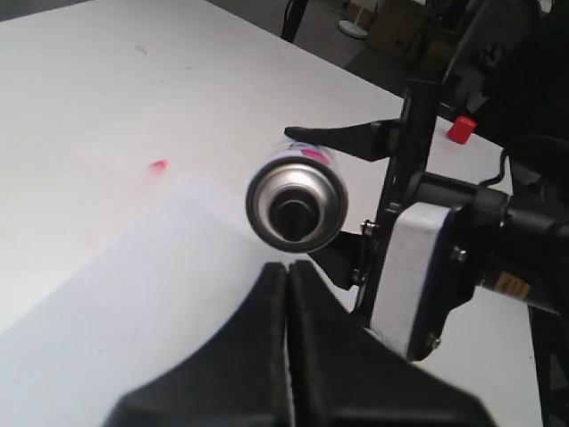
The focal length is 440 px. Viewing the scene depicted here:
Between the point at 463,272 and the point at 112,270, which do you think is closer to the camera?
the point at 463,272

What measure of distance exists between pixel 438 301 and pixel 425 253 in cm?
2.5

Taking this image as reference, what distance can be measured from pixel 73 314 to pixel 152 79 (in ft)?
1.18

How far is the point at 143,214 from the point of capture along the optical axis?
1.293 ft

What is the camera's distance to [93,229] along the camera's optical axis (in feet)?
1.20

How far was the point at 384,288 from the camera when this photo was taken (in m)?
0.22

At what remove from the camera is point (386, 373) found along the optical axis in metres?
0.07

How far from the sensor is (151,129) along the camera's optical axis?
0.49m

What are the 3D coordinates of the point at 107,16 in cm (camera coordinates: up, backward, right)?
(29.8, -65.8, -26.7)

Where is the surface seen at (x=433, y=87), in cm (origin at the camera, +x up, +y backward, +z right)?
(7.1, -24.7, 8.4)

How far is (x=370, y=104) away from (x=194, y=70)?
29.1 cm

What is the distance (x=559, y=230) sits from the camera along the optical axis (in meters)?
0.22

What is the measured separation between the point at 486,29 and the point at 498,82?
1483mm

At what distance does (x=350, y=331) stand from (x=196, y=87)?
55.6 cm

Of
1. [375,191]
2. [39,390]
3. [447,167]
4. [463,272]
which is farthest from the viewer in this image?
[447,167]

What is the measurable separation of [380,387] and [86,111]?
0.50 meters

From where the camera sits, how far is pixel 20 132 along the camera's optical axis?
424mm

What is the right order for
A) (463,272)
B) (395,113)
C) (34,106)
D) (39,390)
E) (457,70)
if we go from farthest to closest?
(457,70)
(395,113)
(34,106)
(39,390)
(463,272)

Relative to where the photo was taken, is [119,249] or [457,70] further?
[457,70]

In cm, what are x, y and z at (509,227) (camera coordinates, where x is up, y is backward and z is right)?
(-0.7, -23.3, 11.8)

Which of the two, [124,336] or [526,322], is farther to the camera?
[526,322]

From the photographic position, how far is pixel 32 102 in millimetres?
462

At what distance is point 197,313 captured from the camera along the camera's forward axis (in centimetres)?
33.8
